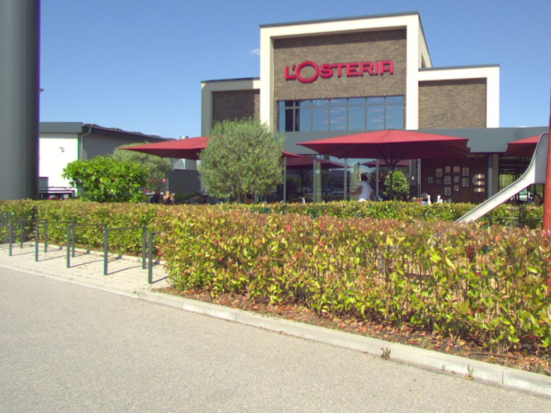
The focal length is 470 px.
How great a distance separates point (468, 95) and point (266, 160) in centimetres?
1517

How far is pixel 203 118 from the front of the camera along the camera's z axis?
25.5 metres

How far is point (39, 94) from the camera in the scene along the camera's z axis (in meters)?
15.2

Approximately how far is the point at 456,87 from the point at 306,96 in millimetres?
7261

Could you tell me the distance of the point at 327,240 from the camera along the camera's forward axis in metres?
5.04

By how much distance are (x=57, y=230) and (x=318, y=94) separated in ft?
46.2

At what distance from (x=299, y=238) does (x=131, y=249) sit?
6.73 m

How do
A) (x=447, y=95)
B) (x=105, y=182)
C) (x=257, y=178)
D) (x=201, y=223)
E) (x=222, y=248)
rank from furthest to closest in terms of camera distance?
(x=447, y=95) > (x=105, y=182) > (x=257, y=178) > (x=222, y=248) > (x=201, y=223)

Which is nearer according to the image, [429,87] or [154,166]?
[154,166]

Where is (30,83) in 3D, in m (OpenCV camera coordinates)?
(-7.13, -3.54, 14.81)

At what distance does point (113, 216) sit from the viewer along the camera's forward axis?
11.3 metres

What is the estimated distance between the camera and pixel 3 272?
31.2 ft

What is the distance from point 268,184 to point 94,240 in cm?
498

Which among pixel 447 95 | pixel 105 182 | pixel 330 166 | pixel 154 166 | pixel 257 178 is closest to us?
pixel 257 178

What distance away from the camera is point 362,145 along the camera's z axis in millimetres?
14339

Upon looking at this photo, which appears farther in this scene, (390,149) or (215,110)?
(215,110)

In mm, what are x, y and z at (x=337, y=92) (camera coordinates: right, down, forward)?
(3070, -5455, 22843)

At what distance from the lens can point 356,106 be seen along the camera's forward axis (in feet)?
74.4

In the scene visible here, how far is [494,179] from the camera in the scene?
66.0 feet

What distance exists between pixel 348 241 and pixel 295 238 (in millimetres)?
633

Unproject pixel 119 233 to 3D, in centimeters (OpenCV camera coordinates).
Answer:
(-344, 58, 1116)

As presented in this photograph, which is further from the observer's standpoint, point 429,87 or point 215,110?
point 215,110

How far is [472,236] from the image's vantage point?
401 centimetres
